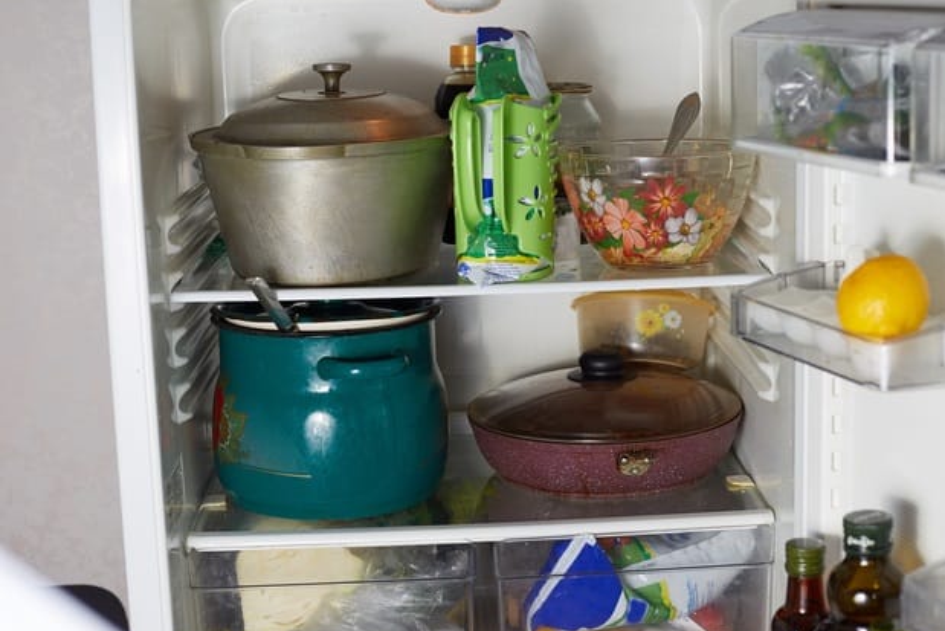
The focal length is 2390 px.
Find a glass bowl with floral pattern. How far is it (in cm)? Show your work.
Location: (657, 197)
Endpoints: (568, 197), (745, 197)
Apparent span = 745 - 568 = 177 px
Actual span ≈ 15.4 cm
Distance = focal length × actual span / apparent span = 2390 × 15.4 / 177 = 207.9 cm
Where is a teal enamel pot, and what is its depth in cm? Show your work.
Location: (328, 410)
Endpoints: (212, 422), (441, 394)
Apparent span = √((441 - 212)² + (422 - 394)²) = 231 px
Actual span ≈ 20.3 cm
Distance = focal length × actual span / apparent span = 2390 × 20.3 / 231 = 210.0 cm
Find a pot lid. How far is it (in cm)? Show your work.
Location: (605, 405)
Endpoints: (467, 408), (739, 399)
Apparent span = √((739 - 467)² + (408 - 399)²) = 272 px
Actual span ≈ 24.8 cm
Distance = focal length × actual span / apparent span = 2390 × 24.8 / 272 = 217.9 cm
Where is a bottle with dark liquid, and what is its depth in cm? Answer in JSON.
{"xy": [852, 619], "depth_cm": 179.8}
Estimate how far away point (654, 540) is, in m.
2.146
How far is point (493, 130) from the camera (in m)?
2.003
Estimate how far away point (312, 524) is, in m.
2.135
